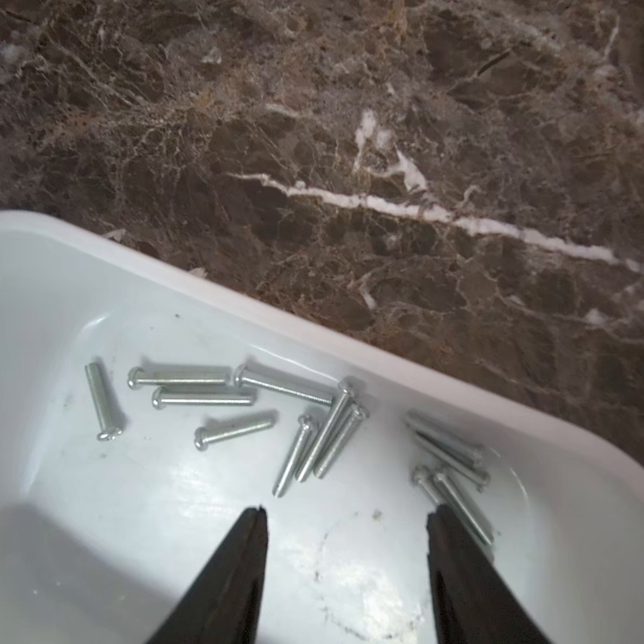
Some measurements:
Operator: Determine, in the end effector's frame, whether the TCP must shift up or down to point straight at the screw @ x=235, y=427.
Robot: The gripper should go down.
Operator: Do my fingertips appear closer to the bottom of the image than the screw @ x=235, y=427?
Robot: Yep.
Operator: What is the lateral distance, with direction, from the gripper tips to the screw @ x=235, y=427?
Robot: From here, 4.7 cm left.
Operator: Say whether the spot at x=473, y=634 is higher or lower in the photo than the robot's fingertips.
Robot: The spot at x=473, y=634 is lower in the photo.
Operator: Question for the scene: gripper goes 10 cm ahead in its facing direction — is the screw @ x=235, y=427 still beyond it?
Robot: nope
